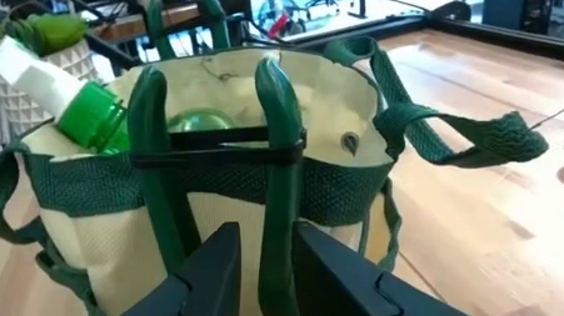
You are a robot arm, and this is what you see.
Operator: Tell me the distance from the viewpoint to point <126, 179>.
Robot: about 11.8 cm
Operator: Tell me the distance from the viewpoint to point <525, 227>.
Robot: about 29.6 cm
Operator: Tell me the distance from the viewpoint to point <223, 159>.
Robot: about 10.8 cm
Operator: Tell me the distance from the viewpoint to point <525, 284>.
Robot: about 25.4 cm
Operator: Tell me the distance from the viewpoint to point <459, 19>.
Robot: about 75.9 cm
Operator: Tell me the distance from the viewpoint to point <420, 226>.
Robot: about 30.9 cm
